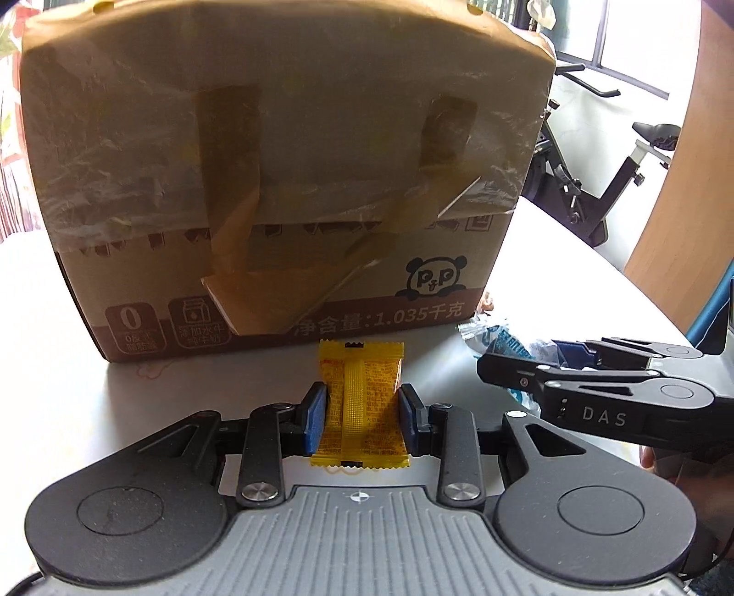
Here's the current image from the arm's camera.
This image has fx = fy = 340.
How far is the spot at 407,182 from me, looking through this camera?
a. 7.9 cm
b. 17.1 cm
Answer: b. 17.1 cm
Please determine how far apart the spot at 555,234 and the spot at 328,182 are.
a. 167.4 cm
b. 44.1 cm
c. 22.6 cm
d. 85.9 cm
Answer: b. 44.1 cm
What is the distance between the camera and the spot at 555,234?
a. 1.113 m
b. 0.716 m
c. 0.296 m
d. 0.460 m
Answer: d. 0.460 m
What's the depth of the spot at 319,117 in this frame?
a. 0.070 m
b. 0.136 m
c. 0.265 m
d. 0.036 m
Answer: b. 0.136 m
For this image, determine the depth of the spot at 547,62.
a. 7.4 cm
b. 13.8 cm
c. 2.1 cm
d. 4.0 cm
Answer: b. 13.8 cm
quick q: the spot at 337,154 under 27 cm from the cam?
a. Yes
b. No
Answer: a. Yes
